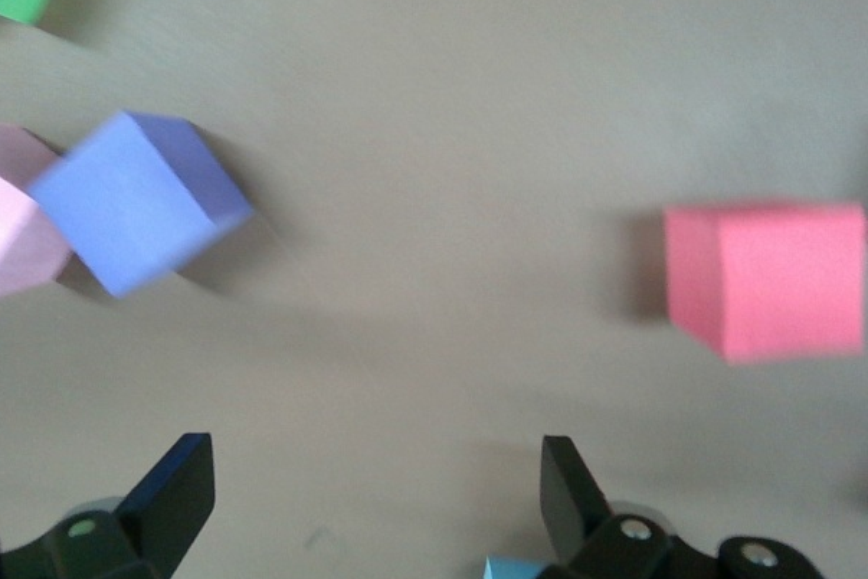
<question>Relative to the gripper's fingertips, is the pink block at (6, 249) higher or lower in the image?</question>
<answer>higher</answer>
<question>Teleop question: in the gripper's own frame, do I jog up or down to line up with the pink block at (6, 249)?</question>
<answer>up</answer>
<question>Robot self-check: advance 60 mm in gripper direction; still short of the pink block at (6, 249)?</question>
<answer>yes</answer>
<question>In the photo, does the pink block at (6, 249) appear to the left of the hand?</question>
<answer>yes</answer>
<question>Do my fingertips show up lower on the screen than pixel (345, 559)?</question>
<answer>no</answer>
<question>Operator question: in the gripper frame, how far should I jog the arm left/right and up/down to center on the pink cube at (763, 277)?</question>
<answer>161 mm to the right and 46 mm up</answer>
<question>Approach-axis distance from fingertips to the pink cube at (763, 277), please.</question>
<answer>approx. 77 mm</answer>
